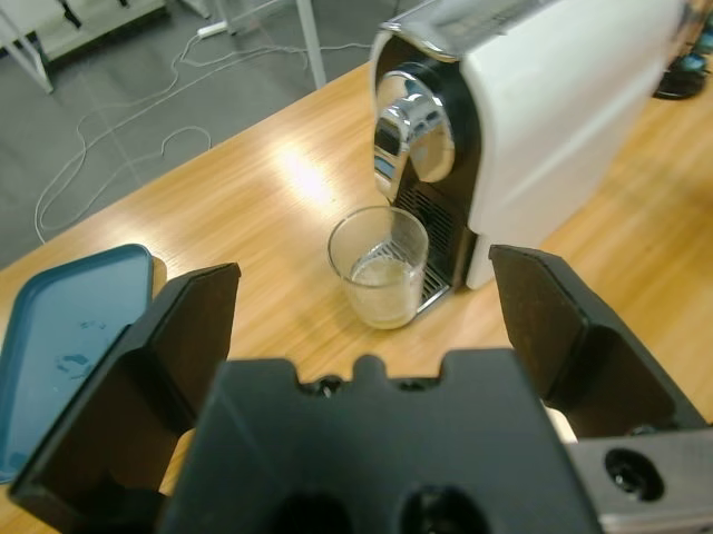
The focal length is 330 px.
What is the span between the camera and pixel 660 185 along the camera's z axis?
361mm

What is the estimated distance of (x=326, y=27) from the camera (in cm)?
219.7

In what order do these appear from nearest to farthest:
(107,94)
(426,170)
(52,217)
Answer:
(426,170) < (52,217) < (107,94)

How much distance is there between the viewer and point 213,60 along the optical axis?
216.4cm

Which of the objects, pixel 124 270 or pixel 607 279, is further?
pixel 124 270

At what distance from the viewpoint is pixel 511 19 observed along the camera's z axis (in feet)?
0.51

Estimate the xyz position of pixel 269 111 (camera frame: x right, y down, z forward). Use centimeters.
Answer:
(-51.4, -95.8, 178.9)

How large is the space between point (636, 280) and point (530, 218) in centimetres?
13.6

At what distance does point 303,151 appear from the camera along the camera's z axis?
0.46 metres

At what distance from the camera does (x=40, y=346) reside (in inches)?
13.92

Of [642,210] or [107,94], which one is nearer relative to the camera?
[642,210]

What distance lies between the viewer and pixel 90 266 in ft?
1.31

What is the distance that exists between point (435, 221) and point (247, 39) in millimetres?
2730

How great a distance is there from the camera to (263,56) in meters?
2.11

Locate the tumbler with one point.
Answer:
(379,265)

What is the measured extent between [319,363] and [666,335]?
0.31 m

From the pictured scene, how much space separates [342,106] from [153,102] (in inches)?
83.94

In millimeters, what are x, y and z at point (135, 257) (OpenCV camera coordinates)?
(-277, -37, 399)
